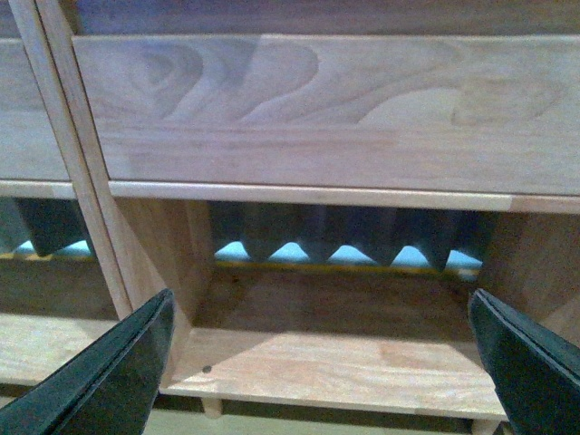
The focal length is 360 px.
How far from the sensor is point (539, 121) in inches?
12.16

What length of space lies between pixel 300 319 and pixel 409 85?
1.605 feet

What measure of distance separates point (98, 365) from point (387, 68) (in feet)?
0.98

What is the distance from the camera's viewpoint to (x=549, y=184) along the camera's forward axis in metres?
0.34

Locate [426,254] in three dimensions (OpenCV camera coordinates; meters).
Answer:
(0.272, 0.065, 0.720)

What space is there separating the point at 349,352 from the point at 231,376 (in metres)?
0.20

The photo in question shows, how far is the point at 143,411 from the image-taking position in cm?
8.5

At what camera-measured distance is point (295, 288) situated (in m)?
0.76

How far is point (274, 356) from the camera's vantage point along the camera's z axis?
0.61 meters

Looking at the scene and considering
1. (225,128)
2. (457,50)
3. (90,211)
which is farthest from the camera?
(90,211)

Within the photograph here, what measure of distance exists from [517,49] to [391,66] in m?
0.10

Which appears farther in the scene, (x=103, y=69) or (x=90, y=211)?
(x=90, y=211)

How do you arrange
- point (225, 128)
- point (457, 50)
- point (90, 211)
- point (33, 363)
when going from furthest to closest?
1. point (33, 363)
2. point (90, 211)
3. point (225, 128)
4. point (457, 50)

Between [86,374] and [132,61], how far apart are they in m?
0.32

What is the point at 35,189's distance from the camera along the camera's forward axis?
1.324ft

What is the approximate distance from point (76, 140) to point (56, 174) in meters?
0.06

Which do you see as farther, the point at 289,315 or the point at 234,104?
the point at 289,315

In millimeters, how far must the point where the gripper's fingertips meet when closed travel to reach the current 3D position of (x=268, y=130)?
260

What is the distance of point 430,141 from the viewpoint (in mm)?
327

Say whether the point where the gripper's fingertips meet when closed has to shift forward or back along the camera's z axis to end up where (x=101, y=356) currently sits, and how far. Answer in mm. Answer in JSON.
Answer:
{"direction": "back", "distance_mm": 28}

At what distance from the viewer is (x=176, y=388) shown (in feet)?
1.85

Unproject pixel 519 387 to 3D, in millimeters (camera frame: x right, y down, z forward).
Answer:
(53, 38, 82)

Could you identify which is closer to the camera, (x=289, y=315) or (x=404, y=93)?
(x=404, y=93)

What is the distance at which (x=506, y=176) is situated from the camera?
33.9 centimetres

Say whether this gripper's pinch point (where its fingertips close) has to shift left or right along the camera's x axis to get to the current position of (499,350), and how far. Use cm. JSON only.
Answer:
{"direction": "right", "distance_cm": 4.4}

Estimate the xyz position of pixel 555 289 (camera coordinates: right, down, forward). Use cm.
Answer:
(36.5, 9.3, 49.1)

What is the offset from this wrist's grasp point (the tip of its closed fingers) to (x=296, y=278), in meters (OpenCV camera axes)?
(0.006, 0.100, 0.681)
